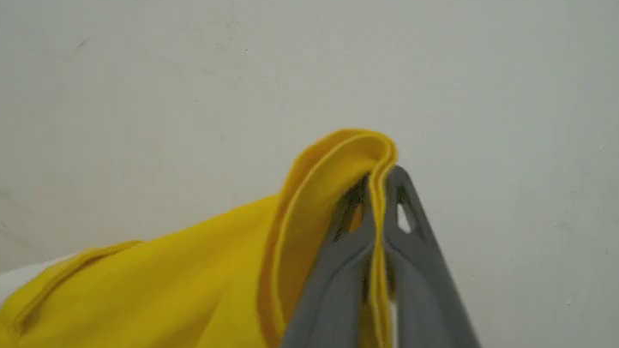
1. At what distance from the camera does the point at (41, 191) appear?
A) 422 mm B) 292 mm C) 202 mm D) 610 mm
B
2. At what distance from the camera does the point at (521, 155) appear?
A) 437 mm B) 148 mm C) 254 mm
C
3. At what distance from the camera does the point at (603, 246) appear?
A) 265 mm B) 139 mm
A
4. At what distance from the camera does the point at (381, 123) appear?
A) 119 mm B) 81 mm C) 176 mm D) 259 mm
D
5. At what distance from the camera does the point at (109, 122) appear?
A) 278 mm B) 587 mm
A
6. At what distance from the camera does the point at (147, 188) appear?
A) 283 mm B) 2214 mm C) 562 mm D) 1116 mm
A
